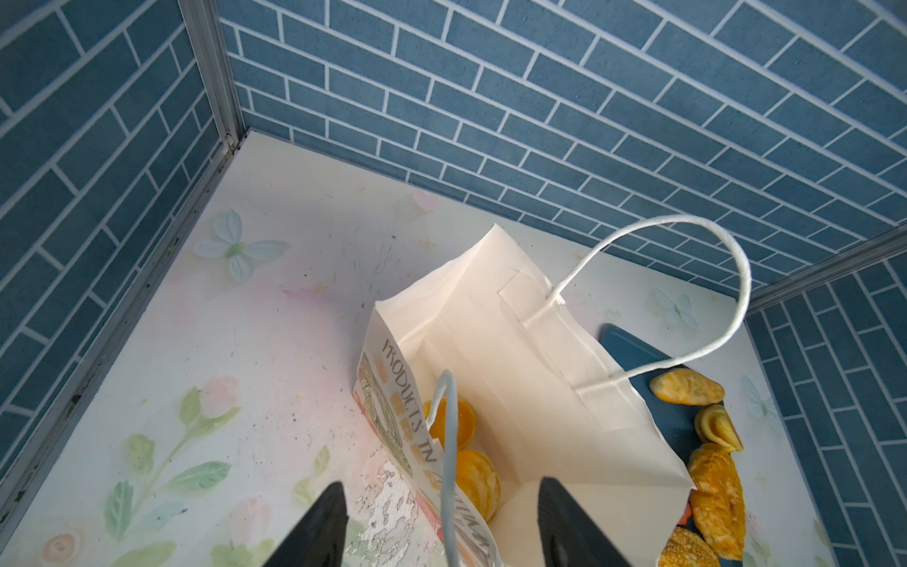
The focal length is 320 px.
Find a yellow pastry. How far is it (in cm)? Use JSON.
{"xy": [681, 386], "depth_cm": 54.0}
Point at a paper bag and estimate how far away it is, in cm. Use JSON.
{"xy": [476, 322], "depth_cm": 29.6}
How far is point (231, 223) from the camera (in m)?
0.467
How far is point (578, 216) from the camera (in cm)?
65.7
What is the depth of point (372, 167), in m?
0.624
